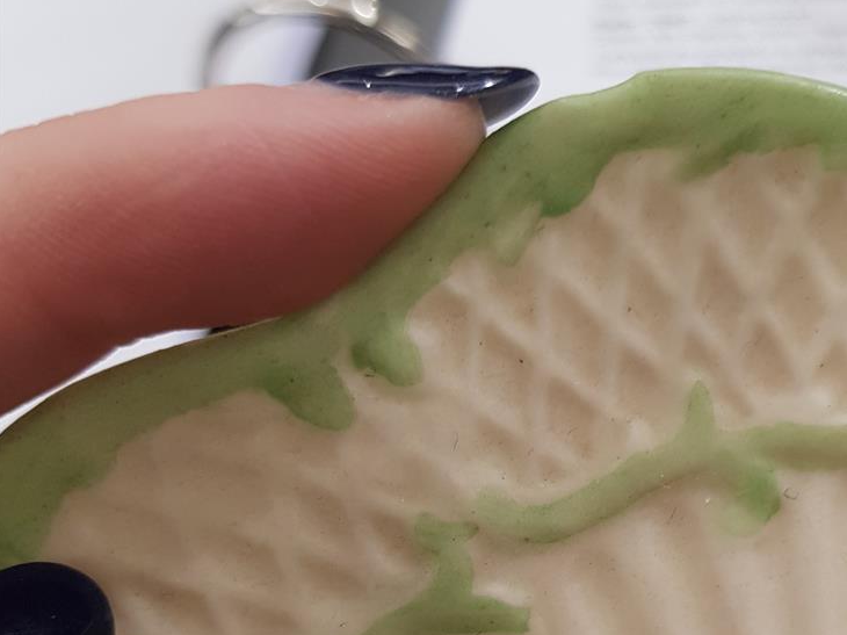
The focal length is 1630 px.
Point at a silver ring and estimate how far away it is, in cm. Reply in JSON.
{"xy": [326, 14], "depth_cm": 22.5}
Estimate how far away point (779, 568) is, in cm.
15.1
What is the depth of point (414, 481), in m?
0.15
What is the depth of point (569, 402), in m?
0.15
